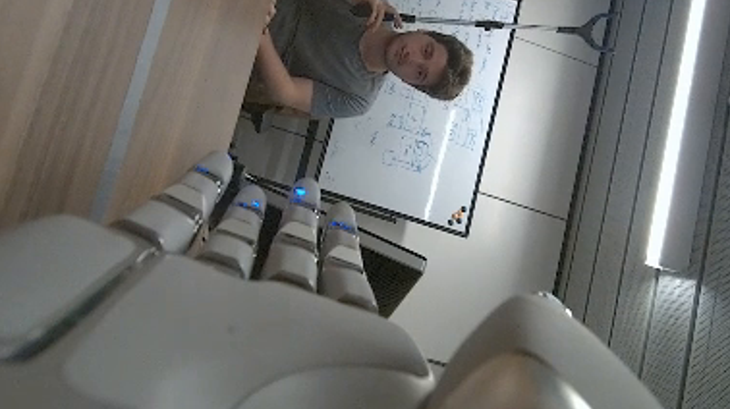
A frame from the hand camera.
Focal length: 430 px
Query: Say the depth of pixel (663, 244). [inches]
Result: ~64.9 in
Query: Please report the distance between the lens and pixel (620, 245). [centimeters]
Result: ~200.4 cm
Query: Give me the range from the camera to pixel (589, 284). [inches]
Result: ~84.6 in
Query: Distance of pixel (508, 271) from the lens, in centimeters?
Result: ~240.7 cm
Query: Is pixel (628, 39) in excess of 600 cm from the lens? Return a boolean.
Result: false
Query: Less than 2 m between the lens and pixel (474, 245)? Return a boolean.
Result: false
